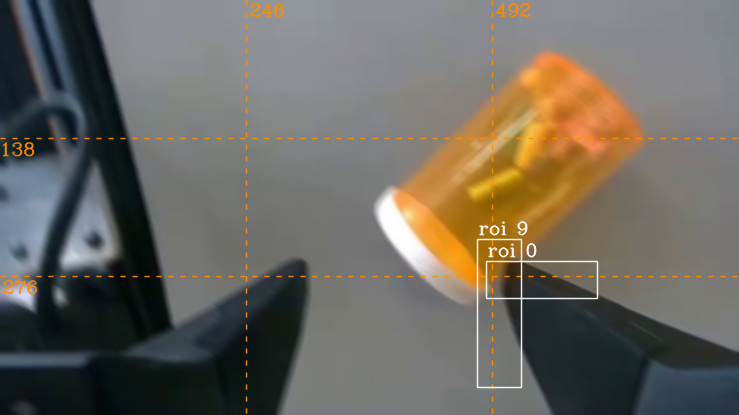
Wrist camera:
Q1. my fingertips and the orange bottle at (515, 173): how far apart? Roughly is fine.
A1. 4 cm.

